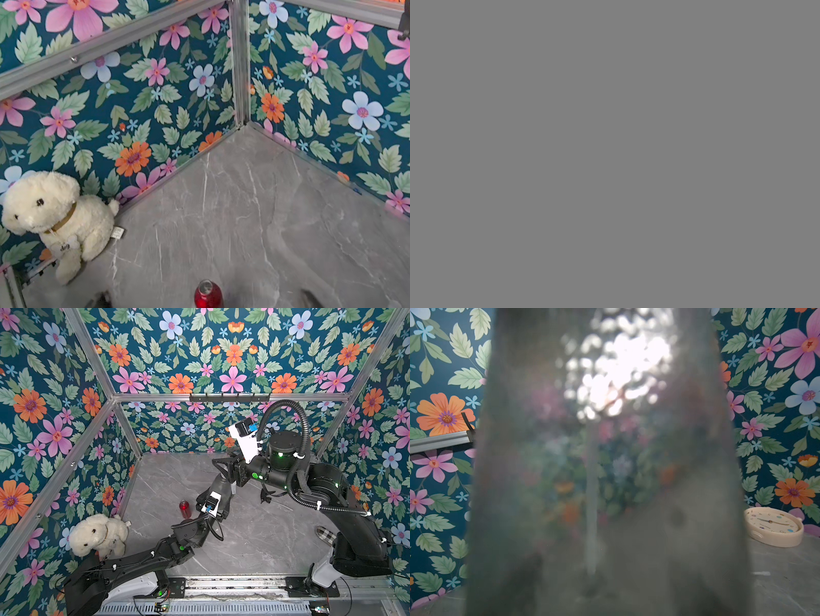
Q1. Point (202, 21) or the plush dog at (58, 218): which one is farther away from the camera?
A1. Point (202, 21).

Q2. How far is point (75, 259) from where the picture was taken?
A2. 66.3 cm.

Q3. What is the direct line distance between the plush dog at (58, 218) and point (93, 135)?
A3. 18.2 cm.

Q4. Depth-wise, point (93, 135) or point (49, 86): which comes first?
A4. Point (49, 86).

